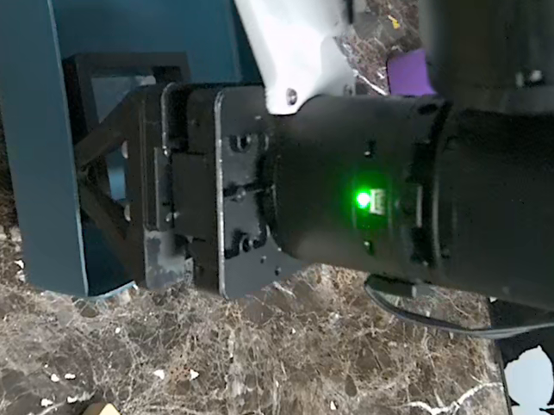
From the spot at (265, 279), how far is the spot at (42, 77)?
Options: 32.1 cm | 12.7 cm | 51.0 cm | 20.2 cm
12.7 cm

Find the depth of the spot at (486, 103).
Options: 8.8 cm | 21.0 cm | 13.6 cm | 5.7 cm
13.6 cm

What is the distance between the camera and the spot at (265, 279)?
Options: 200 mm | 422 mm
200 mm

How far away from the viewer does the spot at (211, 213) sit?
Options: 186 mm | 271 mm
186 mm

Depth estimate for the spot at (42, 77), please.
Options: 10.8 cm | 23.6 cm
23.6 cm

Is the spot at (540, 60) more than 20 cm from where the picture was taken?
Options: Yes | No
No

